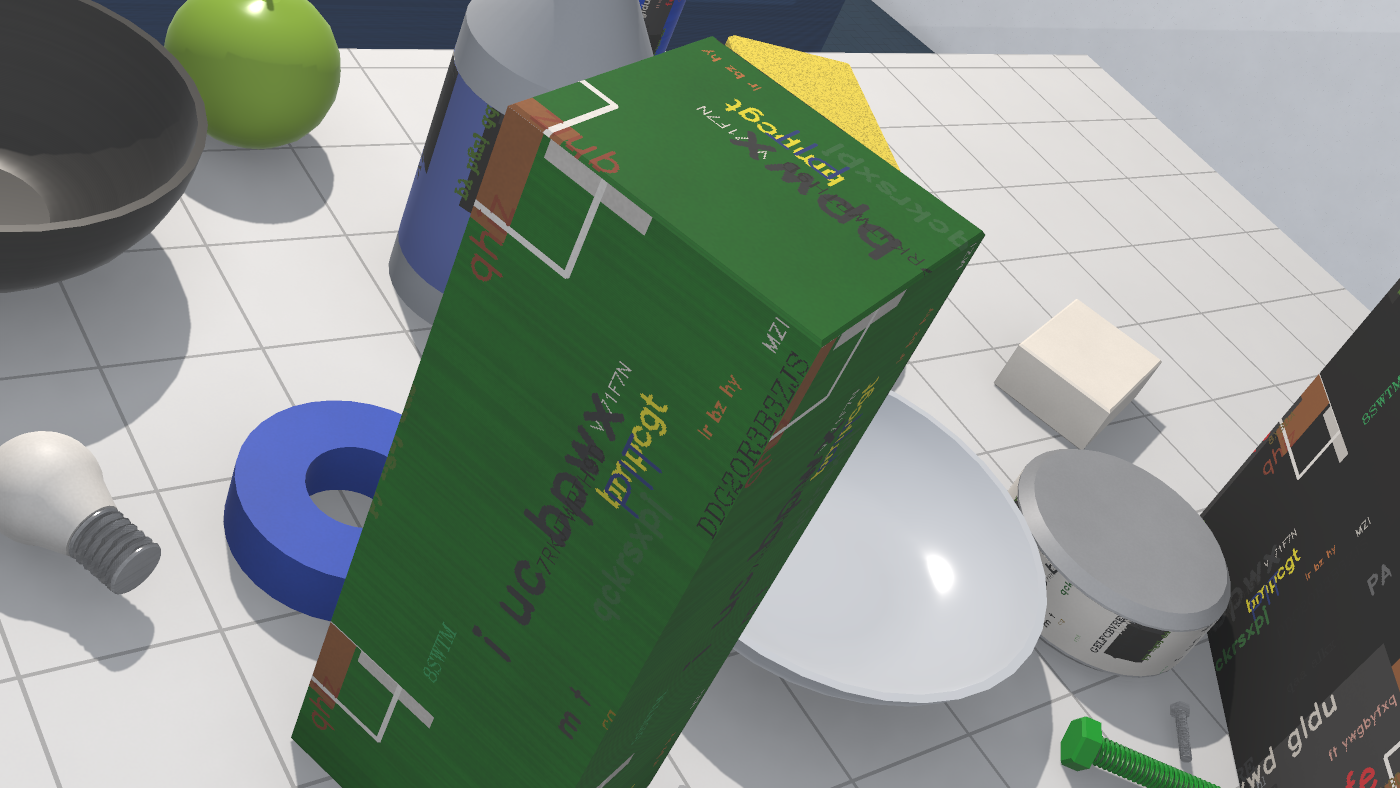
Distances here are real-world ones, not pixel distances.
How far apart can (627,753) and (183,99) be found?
274mm

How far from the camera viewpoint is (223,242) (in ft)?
1.746

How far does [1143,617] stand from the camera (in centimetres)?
51.6

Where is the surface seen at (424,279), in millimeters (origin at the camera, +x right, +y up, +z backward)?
(-96, 40, -533)

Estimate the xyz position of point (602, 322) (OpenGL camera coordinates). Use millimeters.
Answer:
(-18, 13, -284)

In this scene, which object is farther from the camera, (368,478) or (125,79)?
(125,79)

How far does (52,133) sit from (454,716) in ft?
0.935

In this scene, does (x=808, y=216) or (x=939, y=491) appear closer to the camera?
(x=808, y=216)

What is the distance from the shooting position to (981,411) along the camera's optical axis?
0.629 metres

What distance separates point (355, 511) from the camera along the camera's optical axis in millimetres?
465

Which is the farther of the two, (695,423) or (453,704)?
(453,704)

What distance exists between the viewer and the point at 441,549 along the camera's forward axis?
1.101 ft

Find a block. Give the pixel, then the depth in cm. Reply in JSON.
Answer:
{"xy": [1077, 373], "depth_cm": 63.2}

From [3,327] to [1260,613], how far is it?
0.431m

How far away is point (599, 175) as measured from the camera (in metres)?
0.272

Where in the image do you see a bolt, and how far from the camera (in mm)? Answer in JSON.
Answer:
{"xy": [1182, 729], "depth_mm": 525}

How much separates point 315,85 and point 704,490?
1.074 ft

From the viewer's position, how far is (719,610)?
1.121ft

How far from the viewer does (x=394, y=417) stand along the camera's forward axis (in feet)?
1.552
